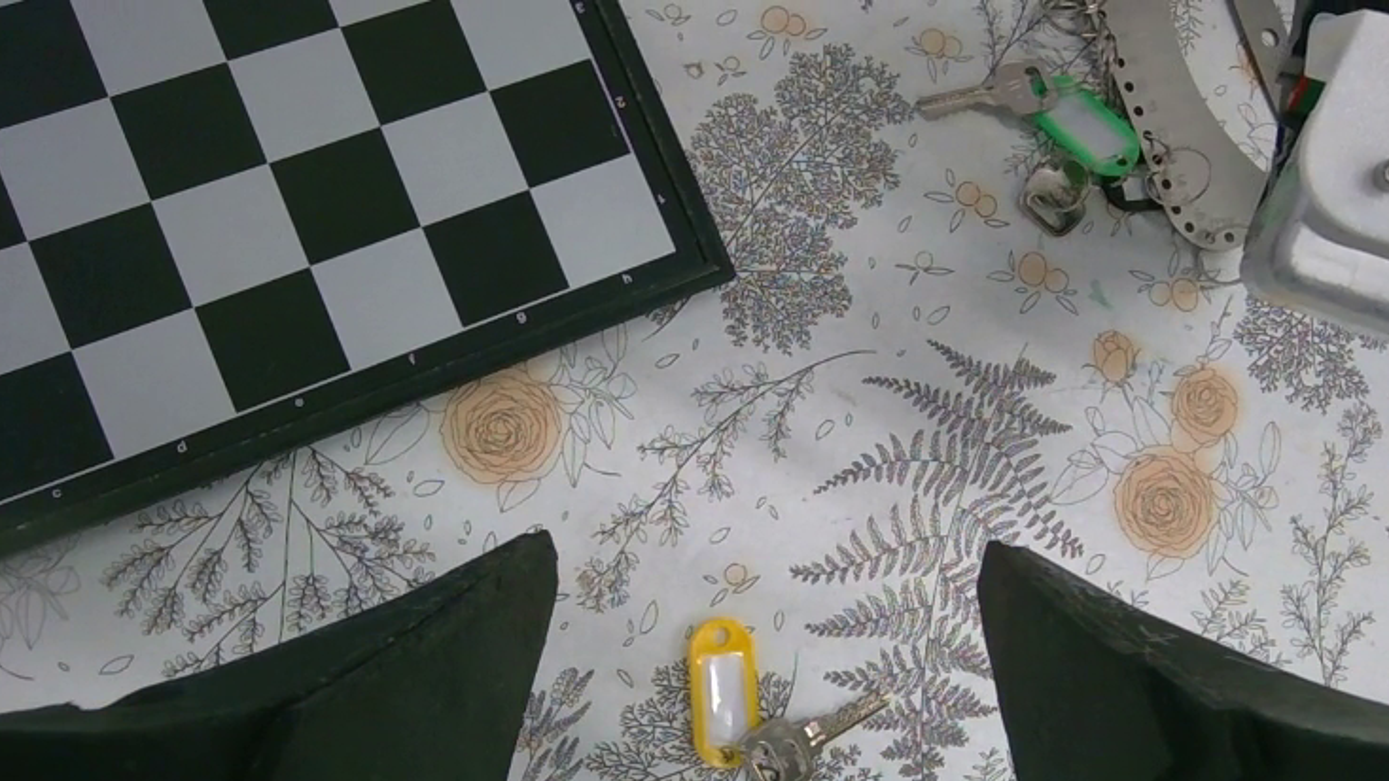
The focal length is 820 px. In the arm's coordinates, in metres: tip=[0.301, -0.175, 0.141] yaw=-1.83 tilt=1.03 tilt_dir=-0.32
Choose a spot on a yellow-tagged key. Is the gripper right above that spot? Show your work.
Yellow-tagged key: at (721, 672)
Spot straight below the gripper: (726, 574)
Offset right in the image: about -0.001 m
Offset up in the image: about -0.032 m
Image right, in the arm's axes = (cos(yaw), sin(yaw)) = (cos(-1.83), sin(-1.83)) = (-0.256, -0.967)
Image up, in the arm's axes = (-sin(yaw), cos(yaw)) = (0.967, -0.256)
Move = offset right * image right + offset up * image up = -0.001 * (-0.256, -0.967) + (-0.032) * (0.967, -0.256) = (-0.031, 0.009) m
New position = tip + move = (0.301, -0.175) + (-0.031, 0.009) = (0.270, -0.166) m
Distance to move = sqrt((-0.031)^2 + 0.009^2) = 0.032 m
Lined up (within 0.02 m)? 0.032 >= 0.02, so no
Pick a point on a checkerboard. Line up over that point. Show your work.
Checkerboard: at (294, 184)
Spot straight below the gripper: (726, 574)
Offset right in the image: about -0.138 m
Offset up in the image: about 0.119 m
Image right, in the arm's axes = (cos(yaw), sin(yaw)) = (cos(-1.83), sin(-1.83)) = (-0.256, -0.967)
Image up, in the arm's axes = (-sin(yaw), cos(yaw)) = (0.967, -0.256)
Move = offset right * image right + offset up * image up = -0.138 * (-0.256, -0.967) + 0.119 * (0.967, -0.256) = (0.150, 0.103) m
New position = tip + move = (0.301, -0.175) + (0.150, 0.103) = (0.451, -0.072) m
Distance to move = sqrt(0.150^2 + 0.103^2) = 0.182 m
Lined up before moving (within 0.02 m)? 0.182 >= 0.02, so no
